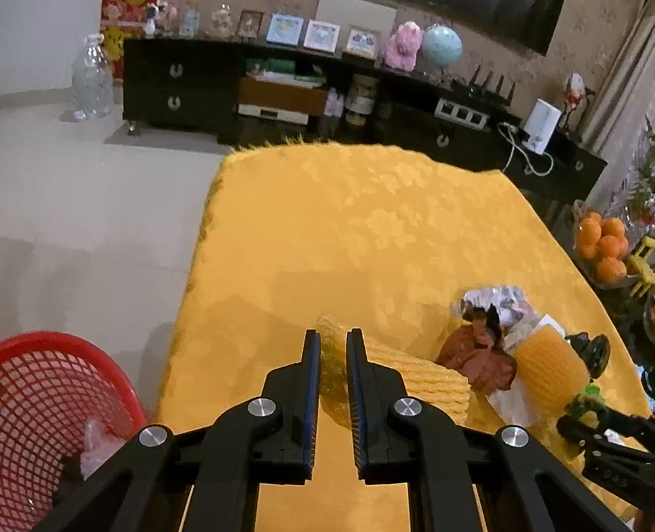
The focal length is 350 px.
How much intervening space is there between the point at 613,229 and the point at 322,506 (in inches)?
24.90

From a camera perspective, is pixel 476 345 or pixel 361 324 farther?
pixel 361 324

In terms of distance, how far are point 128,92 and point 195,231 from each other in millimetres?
765

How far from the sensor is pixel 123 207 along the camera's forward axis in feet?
3.055

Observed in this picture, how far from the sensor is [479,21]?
1.243 metres

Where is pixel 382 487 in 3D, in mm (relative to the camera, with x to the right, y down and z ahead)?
(39, 158, 209)

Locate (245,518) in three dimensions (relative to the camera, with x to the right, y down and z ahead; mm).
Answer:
(-14, 43, 46)

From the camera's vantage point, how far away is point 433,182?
586mm

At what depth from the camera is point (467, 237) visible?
0.477m

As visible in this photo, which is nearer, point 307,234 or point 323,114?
point 307,234

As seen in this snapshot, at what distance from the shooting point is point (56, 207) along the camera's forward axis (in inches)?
33.77

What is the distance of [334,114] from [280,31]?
47.8 centimetres

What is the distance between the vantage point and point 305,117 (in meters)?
1.329

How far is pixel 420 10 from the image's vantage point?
130.3 cm

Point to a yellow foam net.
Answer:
[434, 385]

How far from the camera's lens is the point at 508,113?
124.1 centimetres

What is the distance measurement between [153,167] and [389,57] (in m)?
0.996

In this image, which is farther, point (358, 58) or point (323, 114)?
point (323, 114)
